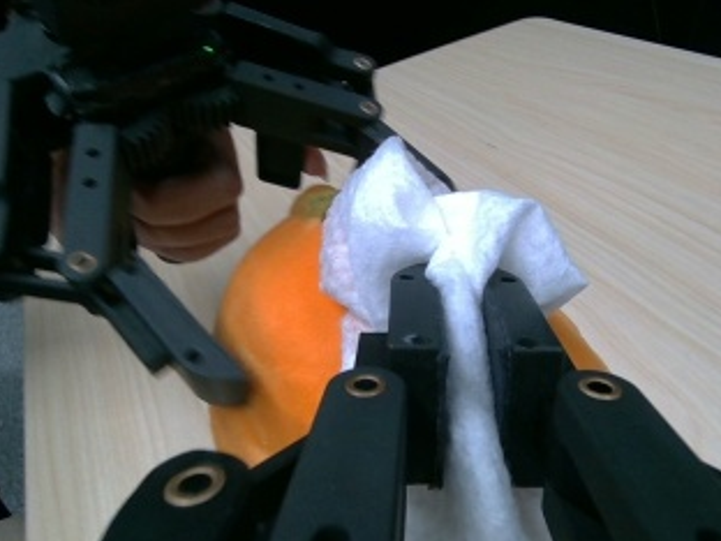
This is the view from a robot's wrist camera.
Operator: Distance of the wipe at (456,239) from the lens? Reply in plain English.
Robot: The distance between the lens and the wipe at (456,239) is 0.095 metres.
Operator: Find the real distance, not the image one, between pixel (28,507) and the wipe at (456,239). Reply in plain English.
Robot: The Euclidean distance from pixel (28,507) to the wipe at (456,239) measures 0.236 metres.
Operator: Compare pixel (370,292) with pixel (68,273): which one is closer to the camera? Reply in plain English.
Robot: For pixel (370,292) versus pixel (68,273), closer to the camera is pixel (370,292).
Operator: Guess how far pixel (525,213) is from the lens. Reply in plain English.
Robot: The range from the camera to pixel (525,213) is 0.114 metres.
Operator: How far off is pixel (370,292) from pixel (68,273)? Reply in plain English.
Robot: The distance of pixel (68,273) from pixel (370,292) is about 0.076 metres.
Operator: how far apart pixel (671,417) and pixel (375,301)
Reply in plain English.
Robot: Between pixel (671,417) and pixel (375,301), the distance is 0.167 metres.
